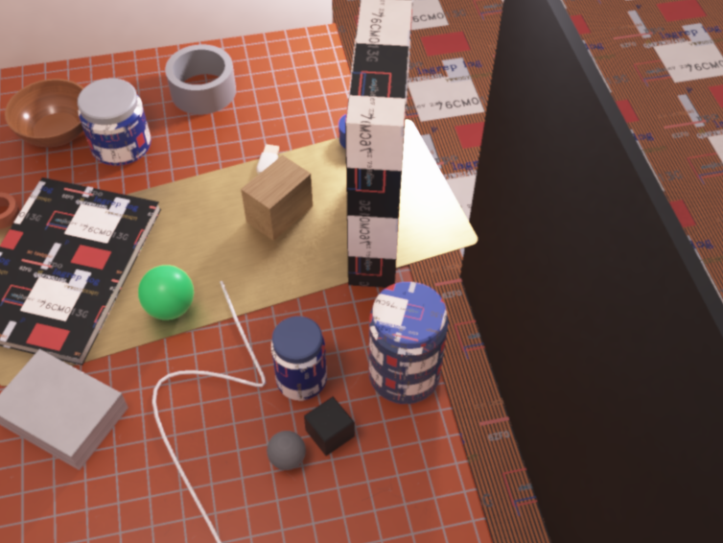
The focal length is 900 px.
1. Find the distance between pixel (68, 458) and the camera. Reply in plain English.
98.5 cm.
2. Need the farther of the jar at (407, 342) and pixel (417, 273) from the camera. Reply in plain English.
Pixel (417, 273) sits farther back.
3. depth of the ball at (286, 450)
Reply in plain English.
It's 97.7 cm away.
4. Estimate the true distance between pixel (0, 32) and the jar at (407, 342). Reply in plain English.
roughly 90.5 cm
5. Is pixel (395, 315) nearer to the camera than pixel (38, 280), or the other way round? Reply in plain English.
That would be pixel (395, 315).
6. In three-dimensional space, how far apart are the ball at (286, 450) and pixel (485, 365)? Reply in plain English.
My estimate is 108.6 cm.
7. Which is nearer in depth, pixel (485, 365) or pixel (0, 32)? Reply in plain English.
I'd say pixel (0, 32).
